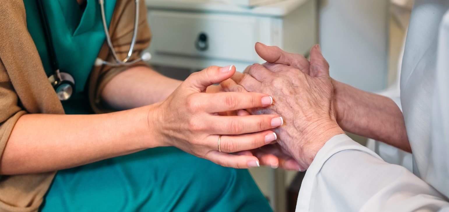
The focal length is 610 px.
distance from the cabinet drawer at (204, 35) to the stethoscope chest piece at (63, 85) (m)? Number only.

0.495

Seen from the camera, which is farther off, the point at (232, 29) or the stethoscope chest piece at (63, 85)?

point at (232, 29)

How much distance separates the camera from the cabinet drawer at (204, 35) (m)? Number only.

1.444

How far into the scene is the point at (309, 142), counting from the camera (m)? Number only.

0.925

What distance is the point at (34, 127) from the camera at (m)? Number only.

0.930

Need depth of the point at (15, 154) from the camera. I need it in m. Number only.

0.914

